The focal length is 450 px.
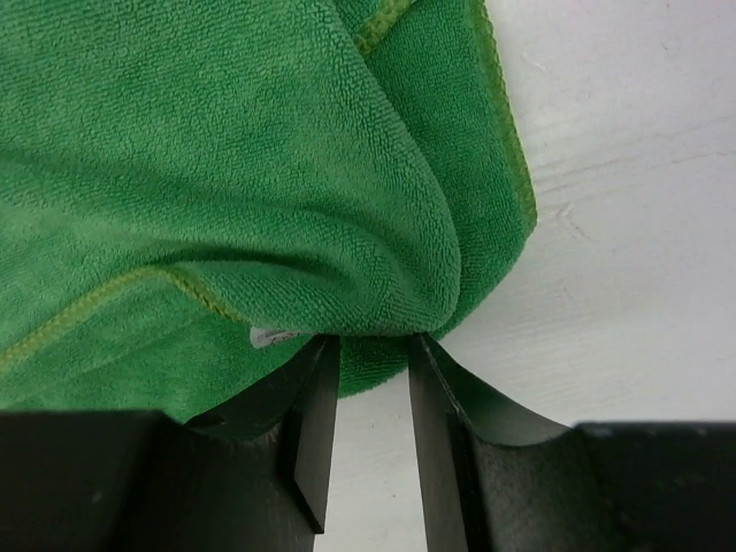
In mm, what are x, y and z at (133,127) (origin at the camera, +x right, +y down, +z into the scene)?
(-67, -43, 124)

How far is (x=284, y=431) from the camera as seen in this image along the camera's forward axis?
68 millimetres

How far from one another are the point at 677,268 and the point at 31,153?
201 mm

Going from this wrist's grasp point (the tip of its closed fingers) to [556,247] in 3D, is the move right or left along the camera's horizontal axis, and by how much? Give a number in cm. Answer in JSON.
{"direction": "right", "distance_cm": 5.9}

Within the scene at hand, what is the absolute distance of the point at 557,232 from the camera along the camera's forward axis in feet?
0.468

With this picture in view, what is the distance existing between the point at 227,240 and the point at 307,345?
3.9 centimetres

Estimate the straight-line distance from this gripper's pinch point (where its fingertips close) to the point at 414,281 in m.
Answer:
0.026

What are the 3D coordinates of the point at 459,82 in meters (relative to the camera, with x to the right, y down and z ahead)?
(0.022, -0.054, 0.122)

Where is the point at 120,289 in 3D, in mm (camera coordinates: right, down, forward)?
(-81, 2, 142)

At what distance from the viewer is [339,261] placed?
5.08 inches

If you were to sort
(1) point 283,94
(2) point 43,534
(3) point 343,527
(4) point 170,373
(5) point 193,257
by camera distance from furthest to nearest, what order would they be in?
(3) point 343,527 → (4) point 170,373 → (5) point 193,257 → (1) point 283,94 → (2) point 43,534

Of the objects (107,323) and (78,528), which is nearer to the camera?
(78,528)

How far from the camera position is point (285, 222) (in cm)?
12.9

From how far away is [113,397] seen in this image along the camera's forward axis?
0.553 feet

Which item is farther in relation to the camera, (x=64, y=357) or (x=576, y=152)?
(x=64, y=357)

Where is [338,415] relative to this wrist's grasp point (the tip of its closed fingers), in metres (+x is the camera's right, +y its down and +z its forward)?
(-0.014, 0.033, 0.026)

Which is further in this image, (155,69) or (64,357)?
(64,357)

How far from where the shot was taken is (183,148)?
0.125 meters

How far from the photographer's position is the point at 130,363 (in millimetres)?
162

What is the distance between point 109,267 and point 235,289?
4.5 centimetres

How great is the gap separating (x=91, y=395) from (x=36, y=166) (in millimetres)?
86

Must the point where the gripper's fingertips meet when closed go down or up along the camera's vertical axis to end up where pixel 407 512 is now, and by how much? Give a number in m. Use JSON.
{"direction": "down", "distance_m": 0.083}

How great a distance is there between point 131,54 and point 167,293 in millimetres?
68

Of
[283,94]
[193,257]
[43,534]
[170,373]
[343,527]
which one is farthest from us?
[343,527]

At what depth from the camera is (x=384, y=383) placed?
16.8 centimetres

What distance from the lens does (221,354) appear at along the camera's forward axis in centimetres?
15.9

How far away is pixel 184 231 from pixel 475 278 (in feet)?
0.290
